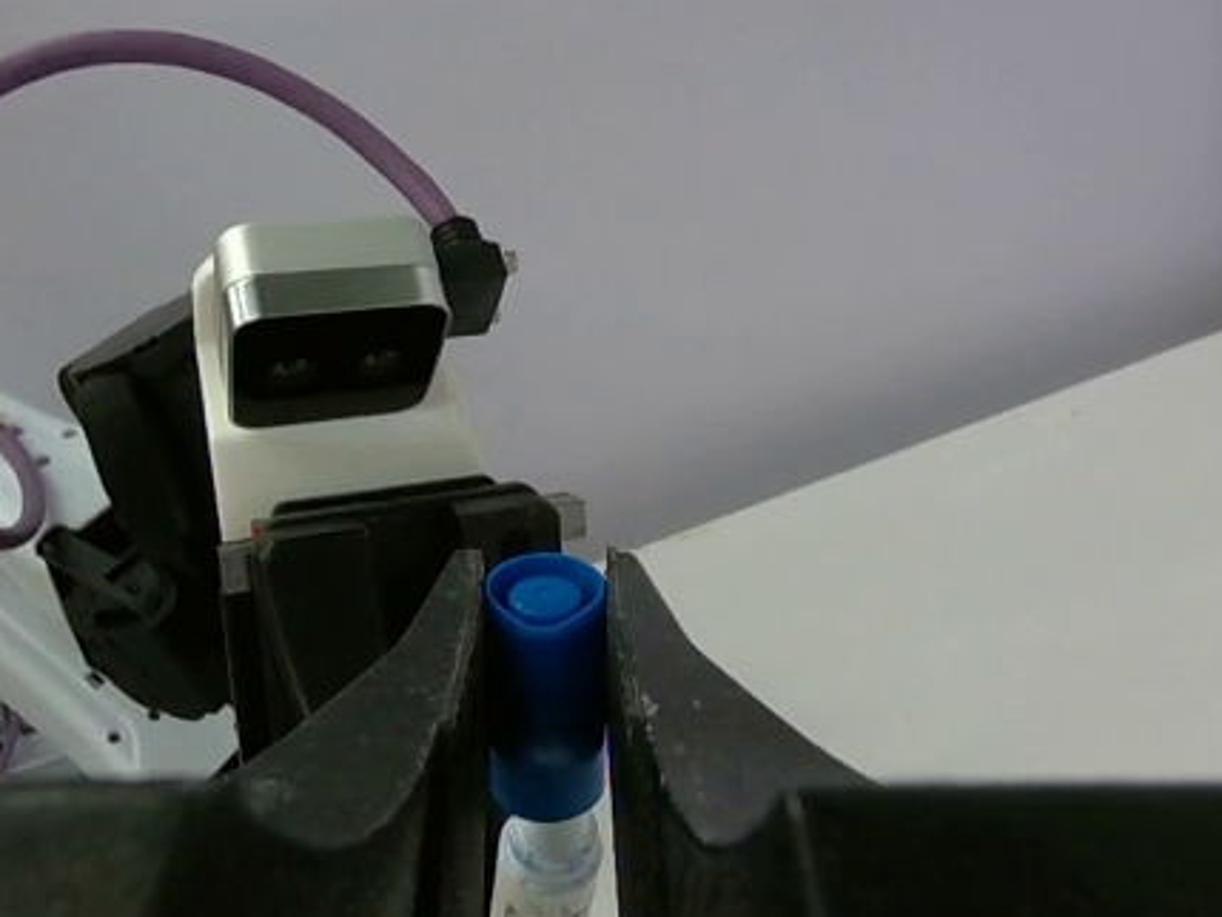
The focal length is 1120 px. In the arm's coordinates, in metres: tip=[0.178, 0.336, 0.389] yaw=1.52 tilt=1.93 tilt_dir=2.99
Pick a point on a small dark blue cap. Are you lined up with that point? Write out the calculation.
Small dark blue cap: at (548, 599)
Going straight down, the gripper lands: below the picture
Error right in the picture ~ 0.003 m
Error up in the picture ~ -0.019 m, after correcting for the viewing angle (in raw pixels, the point is above the landing spot)
Picture right, in the arm's axes = (cos(yaw), sin(yaw)) = (cos(1.52), sin(1.52)) = (0.051, 0.999)
Picture up, in the arm's axes = (-sin(yaw), cos(yaw)) = (-0.999, 0.051)
Move = error right * picture right + error up * picture up = 0.003 * (0.051, 0.999) + (-0.019) * (-0.999, 0.051) = (0.019, 0.002) m
Goal = tip + move = (0.178, 0.336) + (0.019, 0.002) = (0.197, 0.338) m
Length of the move = sqrt(0.019**2 + 0.002**2) = 0.019 m
Lined up (within 0.02 m)? 0.019 < 0.02, so yes
